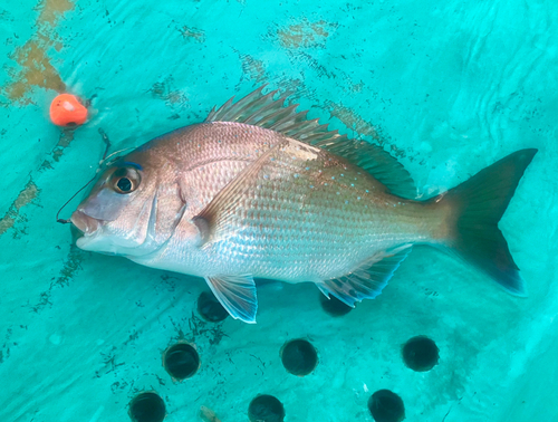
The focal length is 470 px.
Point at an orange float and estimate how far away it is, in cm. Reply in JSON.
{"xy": [67, 111], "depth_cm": 38.8}
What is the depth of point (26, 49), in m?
0.398
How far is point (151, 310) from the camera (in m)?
0.405
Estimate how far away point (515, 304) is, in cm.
42.1
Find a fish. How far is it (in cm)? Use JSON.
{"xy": [288, 207], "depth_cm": 35.7}
